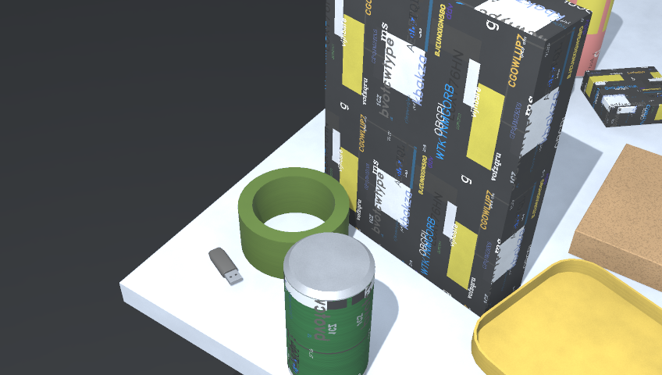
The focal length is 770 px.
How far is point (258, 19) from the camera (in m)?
2.376
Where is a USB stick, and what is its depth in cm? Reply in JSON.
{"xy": [225, 266], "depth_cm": 69.6}
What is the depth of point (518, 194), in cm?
57.8
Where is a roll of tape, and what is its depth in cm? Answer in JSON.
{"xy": [287, 199], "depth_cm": 74.9}
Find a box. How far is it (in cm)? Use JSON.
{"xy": [624, 95], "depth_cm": 87.5}
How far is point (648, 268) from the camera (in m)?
0.682
